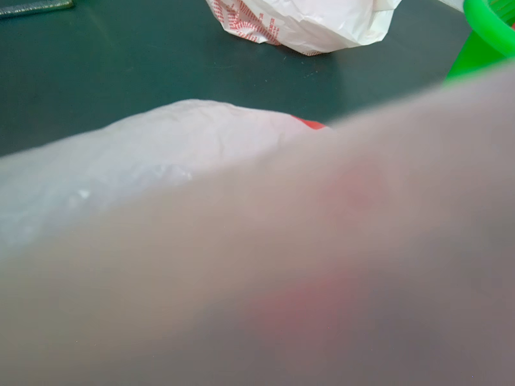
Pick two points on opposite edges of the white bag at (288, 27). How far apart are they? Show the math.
True size ≈ 19.0 cm
Opposite edges: (223, 27), (388, 27)
Size in pixels = 388 - 223 = 165 px
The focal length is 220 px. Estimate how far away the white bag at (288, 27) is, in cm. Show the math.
Distance = focal length * true size / size in pixels = 220 * 19.0 / 165 = 25.3 cm
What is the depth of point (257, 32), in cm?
26.8
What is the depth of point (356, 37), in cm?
23.5
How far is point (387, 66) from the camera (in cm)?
29.1
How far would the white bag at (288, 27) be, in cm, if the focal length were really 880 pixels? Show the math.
Distance = focal length * true size / size in pixels = 880 * 19.0 / 165 = 101.3 cm
